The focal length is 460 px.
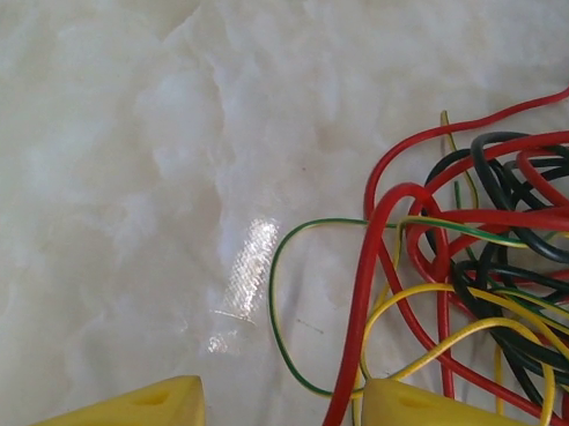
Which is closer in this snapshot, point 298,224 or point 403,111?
point 298,224

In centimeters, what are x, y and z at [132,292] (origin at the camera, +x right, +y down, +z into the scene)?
(-4.5, 2.4, 13.3)

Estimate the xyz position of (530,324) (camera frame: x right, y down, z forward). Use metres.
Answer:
(0.073, 0.033, 0.134)

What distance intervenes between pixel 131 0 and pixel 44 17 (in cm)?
3.1

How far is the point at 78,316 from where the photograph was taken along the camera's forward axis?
0.127m

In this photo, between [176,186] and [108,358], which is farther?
[176,186]

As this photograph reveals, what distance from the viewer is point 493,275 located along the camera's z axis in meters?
0.147

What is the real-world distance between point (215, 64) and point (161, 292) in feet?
0.280

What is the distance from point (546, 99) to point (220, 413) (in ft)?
0.587

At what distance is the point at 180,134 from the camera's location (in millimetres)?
154

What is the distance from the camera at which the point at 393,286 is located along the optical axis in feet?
0.461

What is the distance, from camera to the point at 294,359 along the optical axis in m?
0.135

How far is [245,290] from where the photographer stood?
0.140m

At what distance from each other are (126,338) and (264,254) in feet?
0.158

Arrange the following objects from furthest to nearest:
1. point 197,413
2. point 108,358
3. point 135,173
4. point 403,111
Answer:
point 403,111, point 135,173, point 108,358, point 197,413

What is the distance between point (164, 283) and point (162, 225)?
18 millimetres

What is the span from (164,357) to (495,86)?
0.168 meters

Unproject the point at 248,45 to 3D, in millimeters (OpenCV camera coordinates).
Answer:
(-14, -63, 173)

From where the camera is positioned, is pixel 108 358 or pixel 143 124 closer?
pixel 108 358

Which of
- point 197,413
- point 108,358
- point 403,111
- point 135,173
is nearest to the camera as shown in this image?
point 197,413

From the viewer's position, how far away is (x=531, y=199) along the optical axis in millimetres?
146

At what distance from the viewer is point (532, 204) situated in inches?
5.70

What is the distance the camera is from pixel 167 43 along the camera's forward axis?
0.166m
